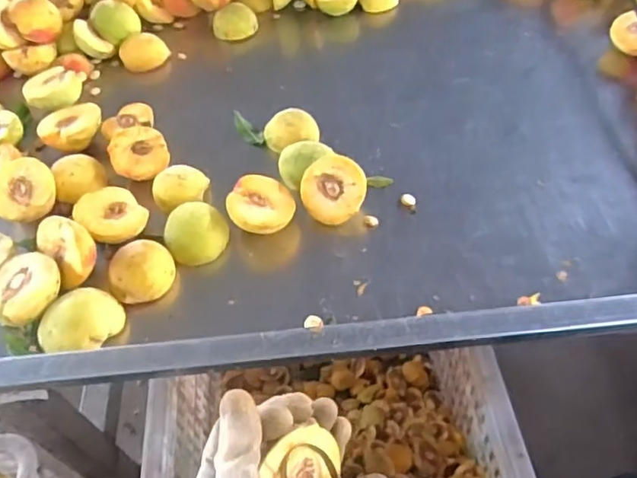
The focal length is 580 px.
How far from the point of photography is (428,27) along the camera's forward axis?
0.774 meters

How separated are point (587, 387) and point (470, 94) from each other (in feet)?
1.657

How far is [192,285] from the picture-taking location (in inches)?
20.48

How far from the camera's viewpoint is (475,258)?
1.693 feet

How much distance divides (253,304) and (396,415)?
31.7 centimetres

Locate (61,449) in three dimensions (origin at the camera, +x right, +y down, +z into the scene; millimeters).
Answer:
(-283, 232, 634)

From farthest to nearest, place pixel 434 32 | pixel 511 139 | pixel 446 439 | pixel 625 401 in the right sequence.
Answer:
pixel 625 401
pixel 434 32
pixel 446 439
pixel 511 139

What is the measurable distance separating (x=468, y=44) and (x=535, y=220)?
0.291 m

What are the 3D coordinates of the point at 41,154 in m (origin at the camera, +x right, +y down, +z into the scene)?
(-0.318, -0.096, 0.660)

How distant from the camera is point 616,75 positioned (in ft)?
2.192

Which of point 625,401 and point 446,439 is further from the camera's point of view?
point 625,401

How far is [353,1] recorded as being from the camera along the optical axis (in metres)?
0.761

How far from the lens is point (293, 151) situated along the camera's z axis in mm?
576

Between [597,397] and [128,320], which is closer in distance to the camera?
[128,320]

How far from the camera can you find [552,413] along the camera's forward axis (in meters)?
0.879

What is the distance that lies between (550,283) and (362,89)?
12.74 inches

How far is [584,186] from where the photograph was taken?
1.861 ft

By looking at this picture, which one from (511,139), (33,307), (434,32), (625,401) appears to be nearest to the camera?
(33,307)

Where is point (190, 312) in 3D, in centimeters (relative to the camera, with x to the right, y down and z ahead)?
(-11.1, 6.4, 50.0)

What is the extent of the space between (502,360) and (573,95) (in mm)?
455

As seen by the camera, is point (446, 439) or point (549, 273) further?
point (446, 439)

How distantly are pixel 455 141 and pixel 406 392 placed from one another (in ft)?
1.226

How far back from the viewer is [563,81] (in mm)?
667
